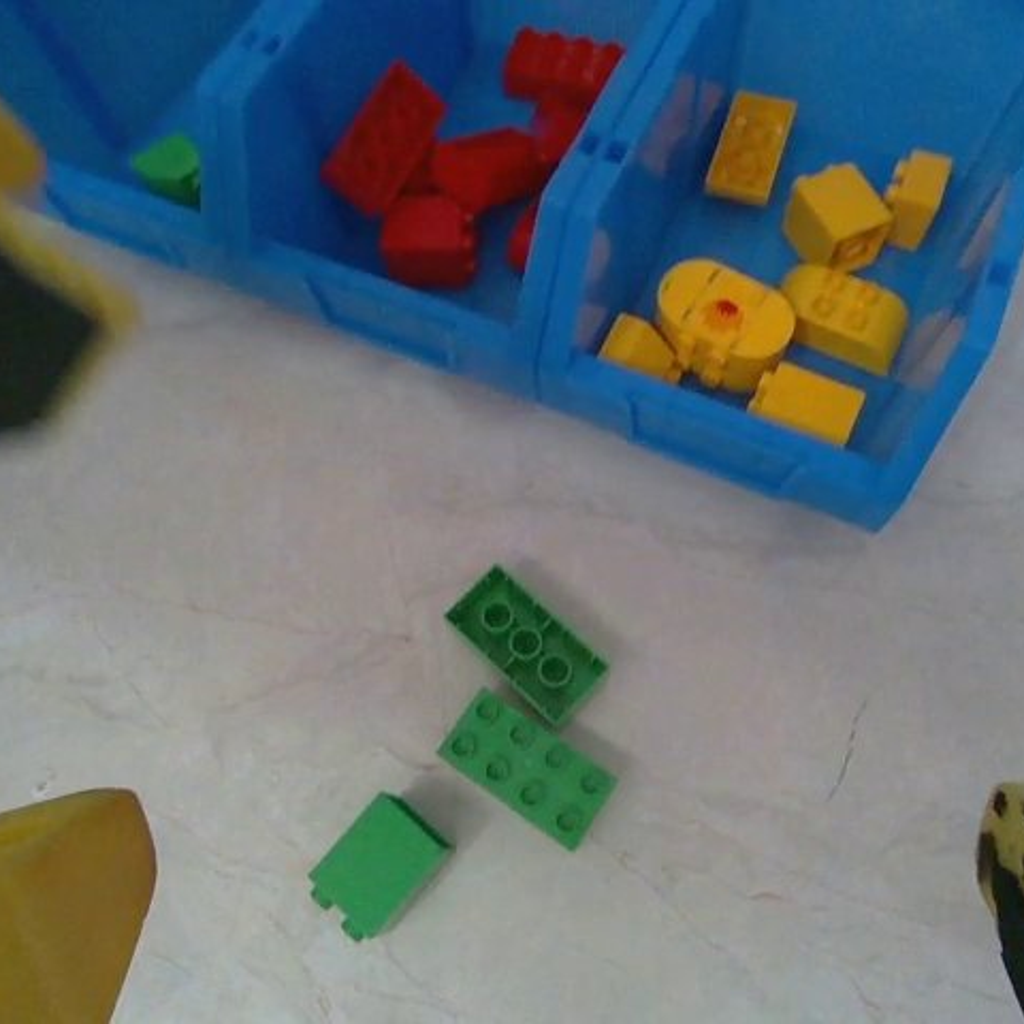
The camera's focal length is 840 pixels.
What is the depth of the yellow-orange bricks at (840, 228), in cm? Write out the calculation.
Real span: about 5.2 cm
Opposite edges: (803, 177), (866, 263)
Span in pixels = sqrt((866 - 803)^2 + (263 - 177)^2) = 107 px
Depth = focal length * real span / span in pixels = 840 * 5.2 / 107 = 40.8 cm
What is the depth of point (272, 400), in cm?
40.6
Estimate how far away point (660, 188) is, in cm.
37.1
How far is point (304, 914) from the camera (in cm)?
31.9
